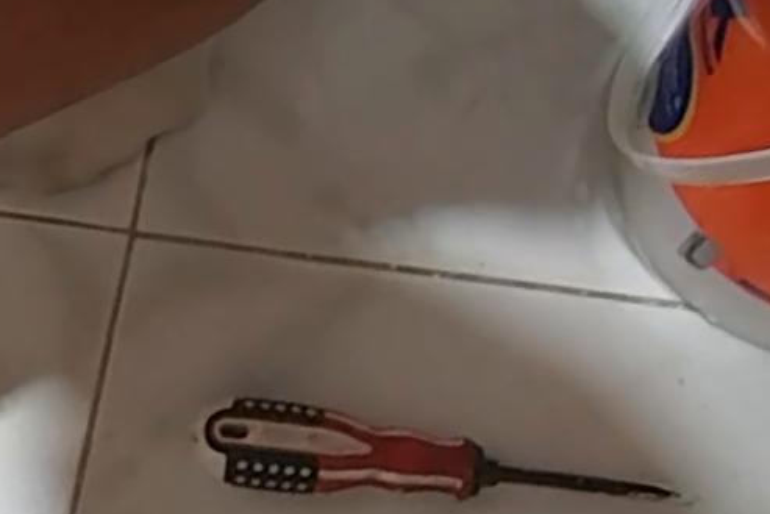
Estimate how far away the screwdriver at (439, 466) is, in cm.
41.8
